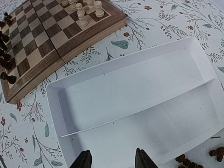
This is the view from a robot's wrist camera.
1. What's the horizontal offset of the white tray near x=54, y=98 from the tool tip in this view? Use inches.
3.6 inches to the left, roughly.
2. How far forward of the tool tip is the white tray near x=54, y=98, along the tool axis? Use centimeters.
Looks like 10.6 centimeters.
